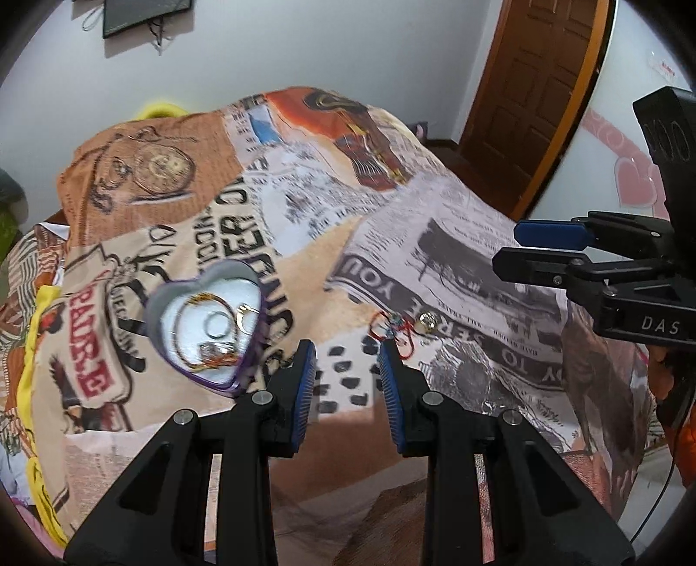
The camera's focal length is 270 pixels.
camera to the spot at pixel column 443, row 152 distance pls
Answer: 73.5 in.
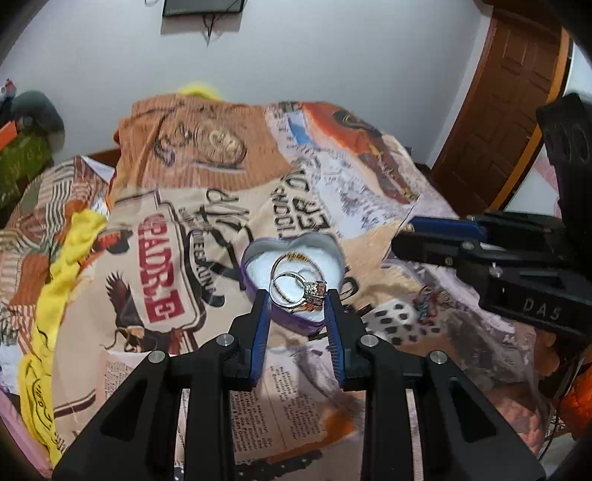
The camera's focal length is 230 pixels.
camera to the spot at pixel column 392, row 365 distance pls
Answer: 2.5 in.
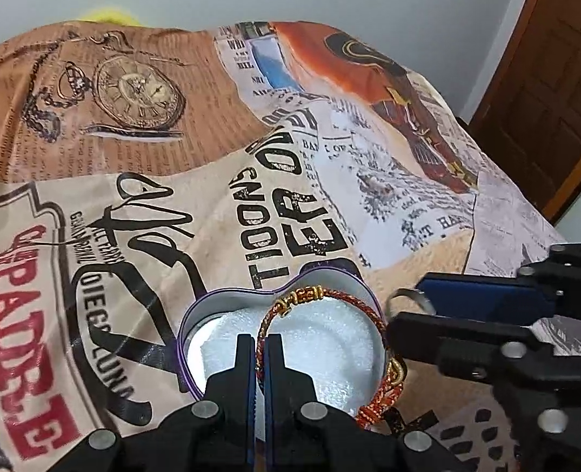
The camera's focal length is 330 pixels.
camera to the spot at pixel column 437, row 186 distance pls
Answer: 11.9 in.
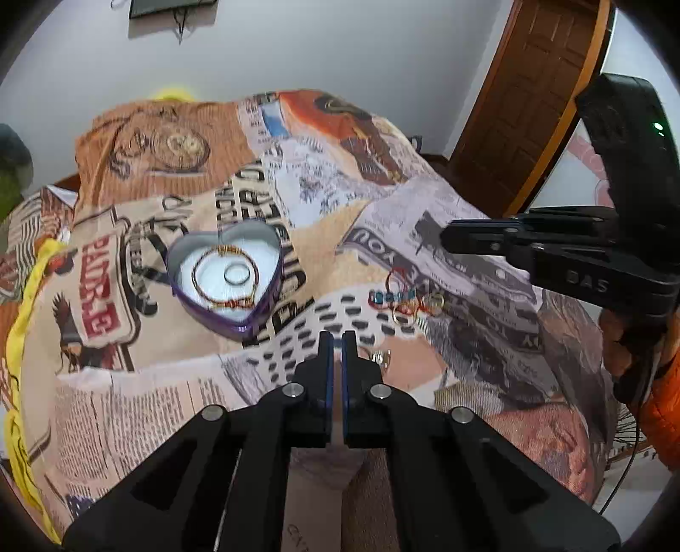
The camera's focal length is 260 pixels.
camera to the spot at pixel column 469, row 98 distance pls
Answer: 61.7 in.
